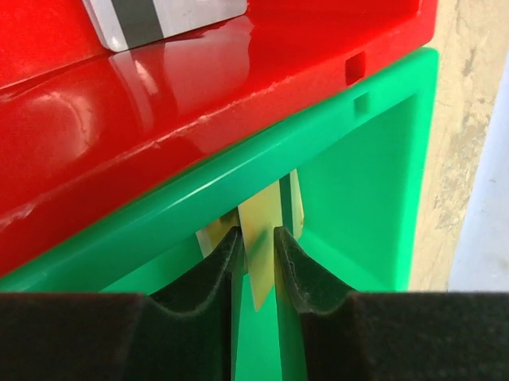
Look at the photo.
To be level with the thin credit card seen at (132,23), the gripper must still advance 0.028 m.
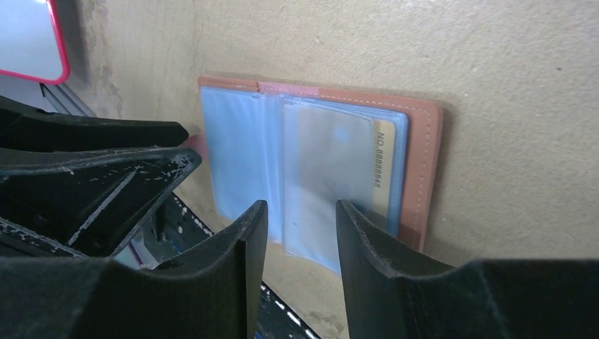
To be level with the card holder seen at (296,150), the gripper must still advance 0.031 m.
